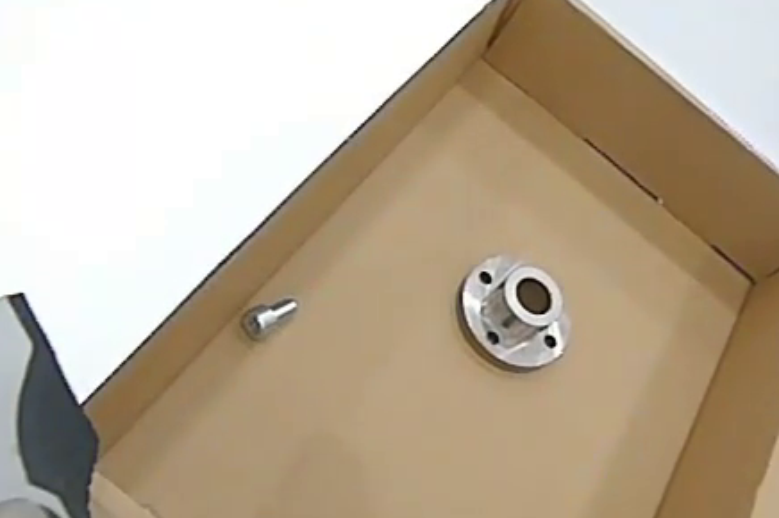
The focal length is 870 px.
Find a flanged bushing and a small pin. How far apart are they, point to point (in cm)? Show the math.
Flanged bushing: pixel (511, 302), depth ≈ 37.2 cm
Small pin: pixel (267, 317), depth ≈ 33.5 cm
Gap in the image plane ≈ 9.4 cm
Depth gap = 37.2 − 33.5 = 3.7 cm
Distance = √(gap in the image plane² + depth gap²) = √(9.4² + 3.7²) = 10.1 cm
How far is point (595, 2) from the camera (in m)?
1.38
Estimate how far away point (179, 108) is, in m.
0.36
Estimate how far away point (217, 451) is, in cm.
31.3
